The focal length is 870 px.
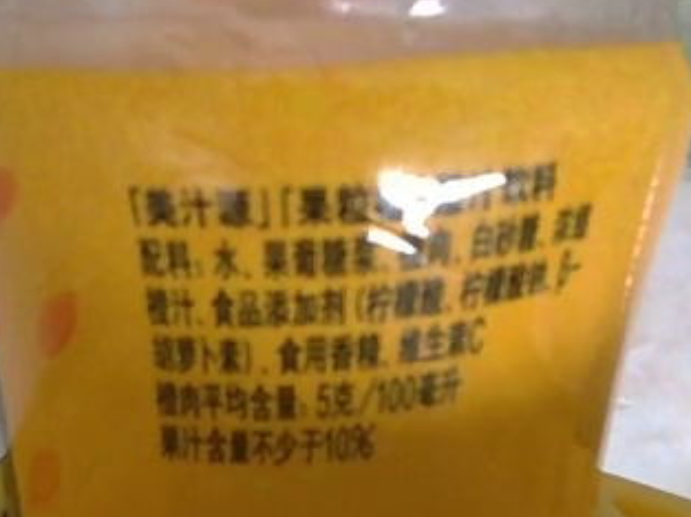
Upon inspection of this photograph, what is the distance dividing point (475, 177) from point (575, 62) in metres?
0.011

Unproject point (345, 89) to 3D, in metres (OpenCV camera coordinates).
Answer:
(0.000, -0.010, 0.051)

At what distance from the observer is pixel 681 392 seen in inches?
10.71

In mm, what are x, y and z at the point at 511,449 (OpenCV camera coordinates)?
(11, 13, 63)

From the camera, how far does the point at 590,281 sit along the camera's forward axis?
0.062 m

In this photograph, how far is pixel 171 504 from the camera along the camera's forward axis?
0.193ft

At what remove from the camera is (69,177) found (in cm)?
5.3

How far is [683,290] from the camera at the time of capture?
0.885 ft

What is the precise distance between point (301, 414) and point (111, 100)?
0.076 feet

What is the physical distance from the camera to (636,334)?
0.265 metres

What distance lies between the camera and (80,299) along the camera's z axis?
0.056 meters

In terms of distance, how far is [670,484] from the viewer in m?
0.273

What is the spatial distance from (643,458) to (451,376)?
23.1 centimetres

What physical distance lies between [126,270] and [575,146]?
0.098 ft

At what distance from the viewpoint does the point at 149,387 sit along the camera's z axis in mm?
56

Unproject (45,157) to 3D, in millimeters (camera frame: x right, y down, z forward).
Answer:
(-19, -6, 53)
